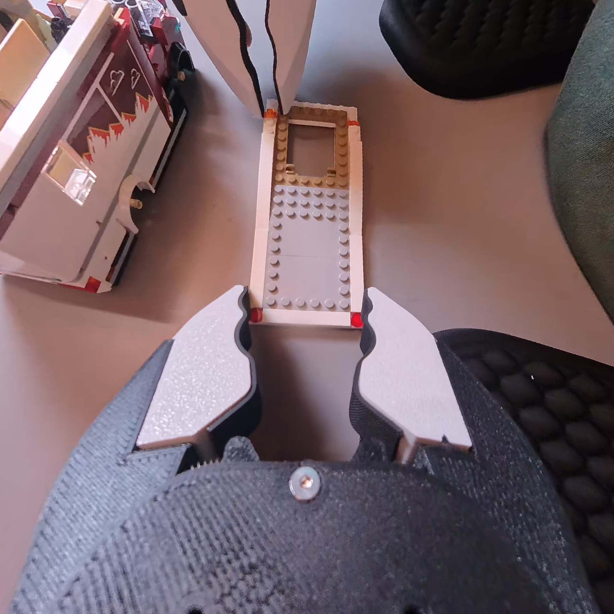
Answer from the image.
Estimate the distance from the camera to the long brick-built plate assembly near 307,246.
[1] 68.9 cm [2] 32.5 cm [3] 146.0 cm [4] 15.4 cm
-> 4
Depth of the brown table near 432,199 from the viewer?
[1] 10.9 cm [2] 6.8 cm [3] 17.5 cm
-> 3
Estimate the true distance between the brown table near 432,199 and the spot at 110,507.
[1] 51.9 cm [2] 32.9 cm [3] 20.8 cm
-> 3
